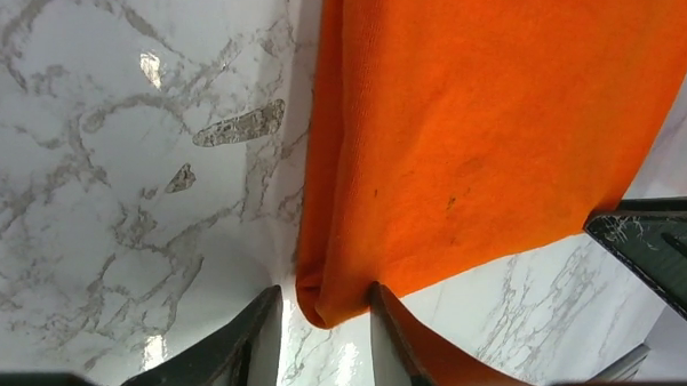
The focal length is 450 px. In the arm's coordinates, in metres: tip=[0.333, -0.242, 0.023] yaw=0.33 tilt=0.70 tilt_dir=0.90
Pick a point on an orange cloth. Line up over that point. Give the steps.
Orange cloth: at (494, 101)
Where the gripper would land: (323, 296)
Error right in the picture ≈ 0.067 m
Error up in the picture ≈ 0.055 m
Picture right, in the arm's axes = (cos(yaw), sin(yaw)) = (cos(0.33), sin(0.33)) = (0.946, 0.324)
Picture up, in the arm's axes = (-sin(yaw), cos(yaw)) = (-0.324, 0.946)
Move = error right × picture right + error up × picture up = 0.067 × (0.946, 0.324) + 0.055 × (-0.324, 0.946) = (0.046, 0.074) m
Target = tip + move = (0.333, -0.242) + (0.046, 0.074) = (0.379, -0.168) m
Length of the move = √(0.046² + 0.074²) = 0.087 m
Lined up already (within 0.02 m)? 0.087 ≥ 0.02, so no
